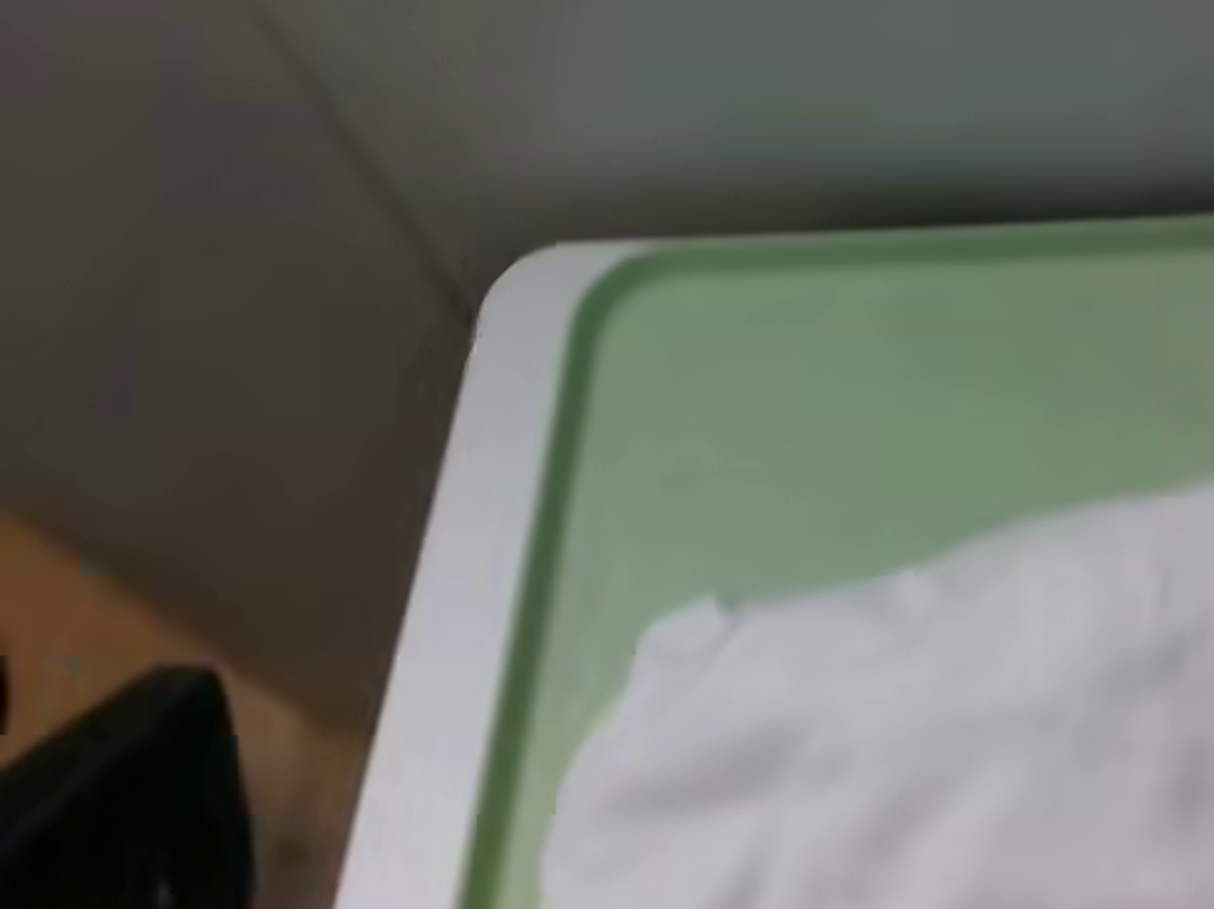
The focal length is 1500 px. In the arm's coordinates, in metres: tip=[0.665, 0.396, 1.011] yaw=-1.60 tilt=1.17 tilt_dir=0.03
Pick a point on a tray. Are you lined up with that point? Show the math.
Tray: at (942, 366)
Where the gripper would land if lowered vertically: below the image
Gap right in the image ≈ 0.009 m
Gap up in the image ≈ 0.295 m
Image right, in the arm's axes = (cos(yaw), sin(yaw)) = (cos(-1.60), sin(-1.60)) = (-0.029, -1.000)
Image up, in the arm's axes = (-sin(yaw), cos(yaw)) = (1.000, -0.029)
Move = gap right × image right + gap up × image up = 0.009 × (-0.029, -1.000) + 0.295 × (1.000, -0.029) = (0.295, -0.018) m
Goal = tip + move = (0.665, 0.396) + (0.295, -0.018) = (0.960, 0.378) m
Length of the move = √(0.295² + (-0.018)²) = 0.296 m
Lined up (within 0.02 m)? 0.296 ≥ 0.02, so no
